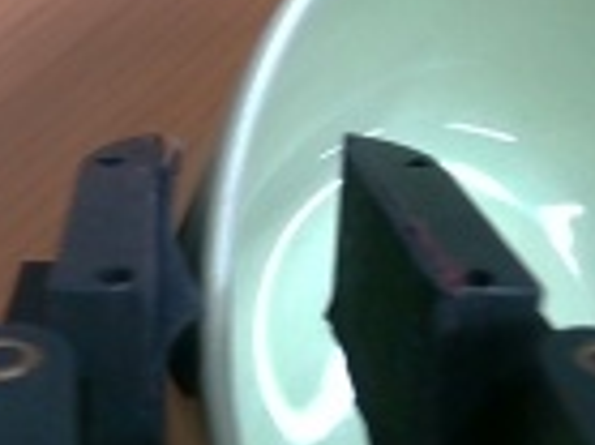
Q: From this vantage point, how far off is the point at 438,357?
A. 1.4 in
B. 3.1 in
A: B
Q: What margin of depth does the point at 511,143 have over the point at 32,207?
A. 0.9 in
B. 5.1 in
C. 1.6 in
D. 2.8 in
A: A
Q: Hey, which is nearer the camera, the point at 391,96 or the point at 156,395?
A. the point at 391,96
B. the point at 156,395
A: B
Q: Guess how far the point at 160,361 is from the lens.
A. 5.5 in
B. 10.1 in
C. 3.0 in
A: C
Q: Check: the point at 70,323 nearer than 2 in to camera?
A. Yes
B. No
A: B
